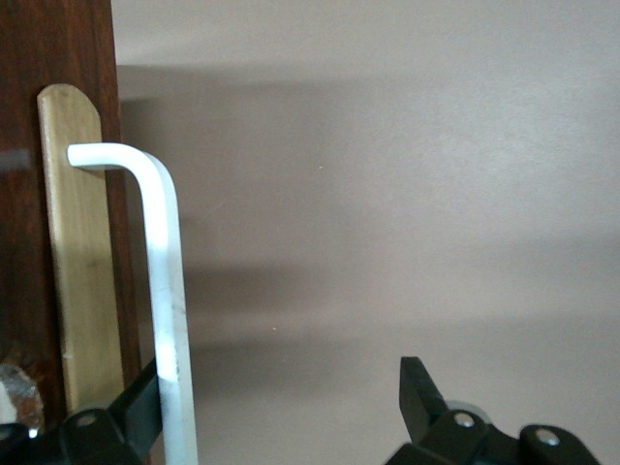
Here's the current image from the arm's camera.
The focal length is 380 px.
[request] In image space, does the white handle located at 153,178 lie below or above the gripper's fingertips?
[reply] above
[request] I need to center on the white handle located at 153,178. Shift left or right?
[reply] left
